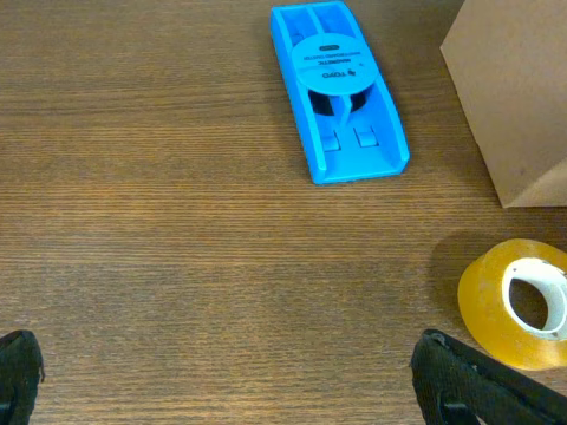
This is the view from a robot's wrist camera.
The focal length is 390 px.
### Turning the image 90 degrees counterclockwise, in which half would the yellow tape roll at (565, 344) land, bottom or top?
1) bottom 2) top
2

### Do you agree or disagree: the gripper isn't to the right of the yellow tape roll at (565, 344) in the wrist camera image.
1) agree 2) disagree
1

